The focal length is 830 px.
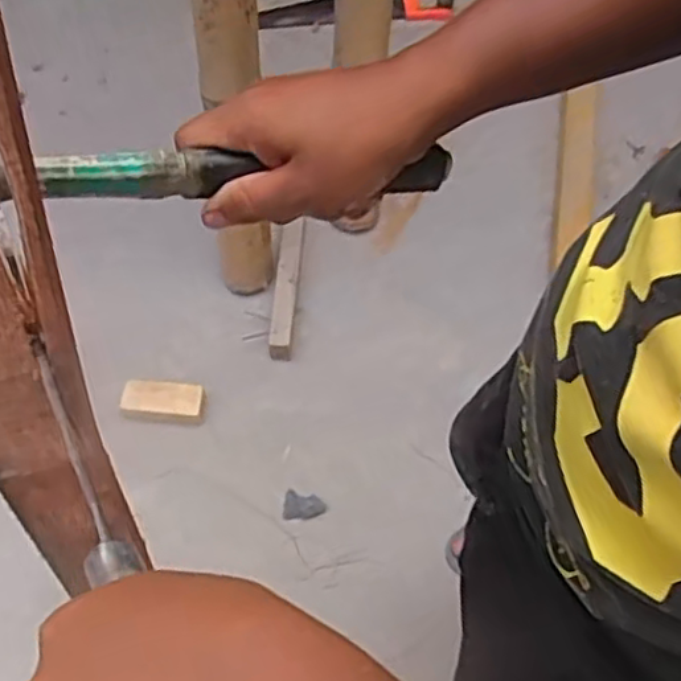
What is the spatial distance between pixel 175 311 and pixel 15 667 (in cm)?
59.8

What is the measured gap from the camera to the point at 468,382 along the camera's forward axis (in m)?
1.40

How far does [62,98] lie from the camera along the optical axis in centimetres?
164.1

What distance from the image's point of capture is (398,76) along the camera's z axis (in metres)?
0.39

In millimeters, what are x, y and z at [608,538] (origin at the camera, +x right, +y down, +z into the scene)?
(104, 77, 325)

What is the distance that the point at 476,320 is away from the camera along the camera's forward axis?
1445 millimetres

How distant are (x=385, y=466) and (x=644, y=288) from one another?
1083mm

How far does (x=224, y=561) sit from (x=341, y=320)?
45.0 centimetres

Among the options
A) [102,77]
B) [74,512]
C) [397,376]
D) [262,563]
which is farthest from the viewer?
[102,77]

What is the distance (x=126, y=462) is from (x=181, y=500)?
0.362 ft

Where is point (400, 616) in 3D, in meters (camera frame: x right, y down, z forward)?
(0.087, 0.409, 1.234)

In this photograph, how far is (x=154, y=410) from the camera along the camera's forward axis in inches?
53.27

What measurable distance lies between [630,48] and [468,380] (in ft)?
3.33

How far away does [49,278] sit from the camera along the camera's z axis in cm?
33.7

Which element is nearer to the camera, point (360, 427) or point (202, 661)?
point (202, 661)

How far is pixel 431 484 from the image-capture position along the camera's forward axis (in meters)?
1.33

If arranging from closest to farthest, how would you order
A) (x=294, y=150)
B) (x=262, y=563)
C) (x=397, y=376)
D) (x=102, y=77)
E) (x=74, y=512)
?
(x=294, y=150) → (x=74, y=512) → (x=262, y=563) → (x=397, y=376) → (x=102, y=77)

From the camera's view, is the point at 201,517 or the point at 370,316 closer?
the point at 201,517

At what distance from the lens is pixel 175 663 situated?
227 millimetres

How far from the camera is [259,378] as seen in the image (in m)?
1.41

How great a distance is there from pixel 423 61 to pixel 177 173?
0.13 meters

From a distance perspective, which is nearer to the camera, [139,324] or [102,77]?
[139,324]

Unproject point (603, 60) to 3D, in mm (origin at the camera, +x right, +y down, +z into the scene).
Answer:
(130, -139, 409)
